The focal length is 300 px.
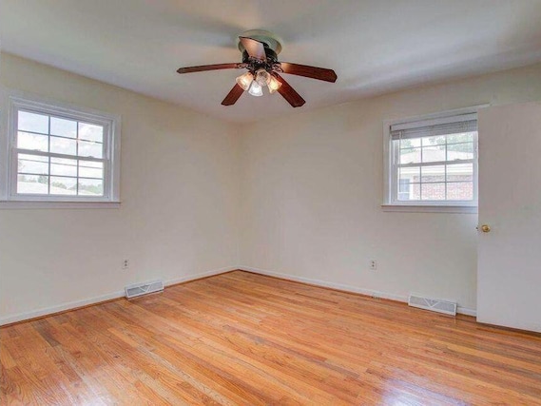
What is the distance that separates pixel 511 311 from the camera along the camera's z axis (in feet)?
8.65

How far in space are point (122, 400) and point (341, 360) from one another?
1.45m

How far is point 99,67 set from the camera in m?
3.06

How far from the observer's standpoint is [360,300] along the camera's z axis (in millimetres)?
3509

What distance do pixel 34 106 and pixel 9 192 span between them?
0.85 m

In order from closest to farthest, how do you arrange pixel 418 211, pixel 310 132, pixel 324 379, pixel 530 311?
1. pixel 324 379
2. pixel 530 311
3. pixel 418 211
4. pixel 310 132

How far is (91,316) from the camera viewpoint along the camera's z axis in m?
3.09

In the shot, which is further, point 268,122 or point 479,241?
point 268,122

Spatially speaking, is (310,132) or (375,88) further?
(310,132)

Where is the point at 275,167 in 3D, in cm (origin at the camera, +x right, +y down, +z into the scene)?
(8, -54, 467)

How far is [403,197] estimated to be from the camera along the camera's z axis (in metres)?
3.53

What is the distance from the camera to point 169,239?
4152 mm

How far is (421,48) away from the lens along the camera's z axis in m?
2.52

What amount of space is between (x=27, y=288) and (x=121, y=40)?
8.05ft

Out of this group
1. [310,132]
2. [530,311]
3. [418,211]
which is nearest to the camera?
[530,311]

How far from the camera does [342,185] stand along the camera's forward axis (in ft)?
12.9

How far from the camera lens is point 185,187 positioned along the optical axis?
171 inches

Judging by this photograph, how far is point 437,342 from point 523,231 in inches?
49.1

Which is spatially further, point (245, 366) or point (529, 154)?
point (529, 154)

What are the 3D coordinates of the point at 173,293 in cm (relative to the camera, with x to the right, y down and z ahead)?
(-120, 113, 383)

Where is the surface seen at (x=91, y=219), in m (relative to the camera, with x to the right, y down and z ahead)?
(-1.95, 0.18, 3.41)

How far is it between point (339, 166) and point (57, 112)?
10.5 feet

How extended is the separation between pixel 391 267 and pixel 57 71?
13.6 feet
